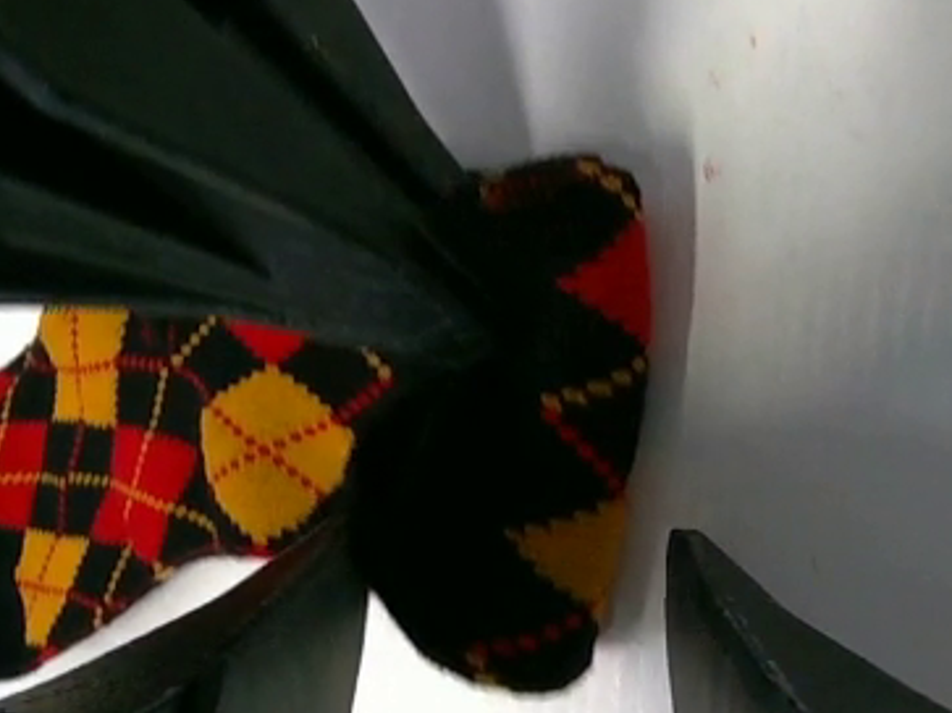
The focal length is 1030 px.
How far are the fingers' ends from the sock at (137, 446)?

133mm

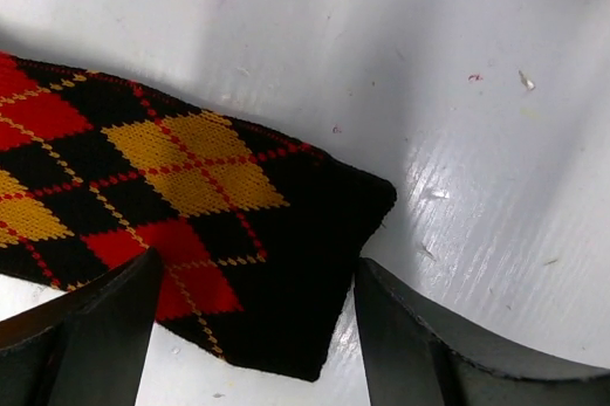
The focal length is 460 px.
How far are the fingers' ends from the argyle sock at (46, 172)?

73mm

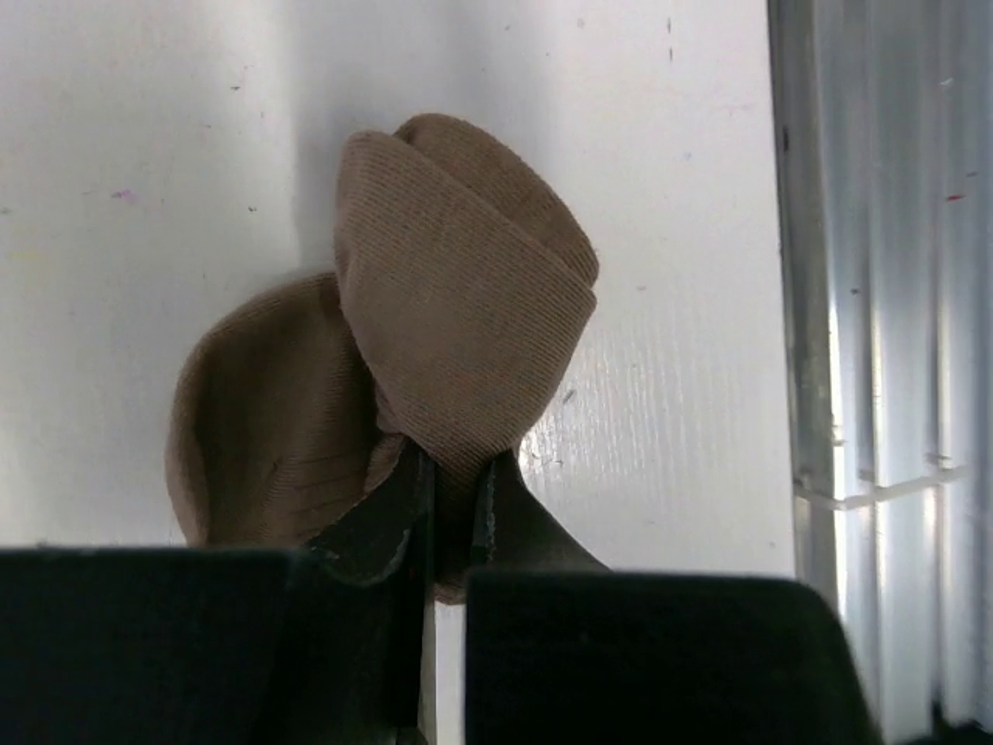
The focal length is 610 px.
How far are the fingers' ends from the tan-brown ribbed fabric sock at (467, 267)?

53mm

